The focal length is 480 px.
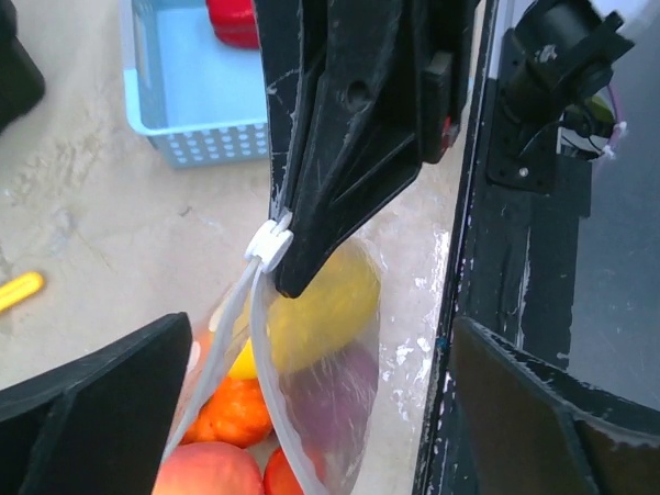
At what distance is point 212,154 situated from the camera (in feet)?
1.437

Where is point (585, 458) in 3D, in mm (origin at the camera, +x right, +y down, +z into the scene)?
(36, 30, 66)

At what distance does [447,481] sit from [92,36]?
0.556 m

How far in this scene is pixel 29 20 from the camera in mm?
502

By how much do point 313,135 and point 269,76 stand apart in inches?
0.99

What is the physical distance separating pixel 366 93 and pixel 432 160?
0.063 metres

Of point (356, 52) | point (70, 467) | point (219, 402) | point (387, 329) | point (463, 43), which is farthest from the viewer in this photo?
point (387, 329)

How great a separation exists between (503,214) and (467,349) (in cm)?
37.1

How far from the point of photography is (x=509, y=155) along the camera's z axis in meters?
0.484

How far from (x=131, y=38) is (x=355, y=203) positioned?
0.320 metres

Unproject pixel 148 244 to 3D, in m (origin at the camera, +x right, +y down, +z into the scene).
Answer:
(-0.167, -0.003, 0.440)

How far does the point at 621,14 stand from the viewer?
14.28 inches

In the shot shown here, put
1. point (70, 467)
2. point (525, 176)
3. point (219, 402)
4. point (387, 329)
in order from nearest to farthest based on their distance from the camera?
1. point (70, 467)
2. point (219, 402)
3. point (387, 329)
4. point (525, 176)

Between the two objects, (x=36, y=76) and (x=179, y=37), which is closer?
(x=36, y=76)

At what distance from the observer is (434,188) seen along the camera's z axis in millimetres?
479

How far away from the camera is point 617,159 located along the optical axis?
1.630 ft

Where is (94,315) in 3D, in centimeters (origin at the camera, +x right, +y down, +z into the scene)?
(-20.5, 5.9, 41.7)

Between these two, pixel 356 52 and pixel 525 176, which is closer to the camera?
pixel 356 52

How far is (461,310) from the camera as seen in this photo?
17.29 inches

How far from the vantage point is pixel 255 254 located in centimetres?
16.3

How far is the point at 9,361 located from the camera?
0.401 m

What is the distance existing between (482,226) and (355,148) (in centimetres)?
33.5
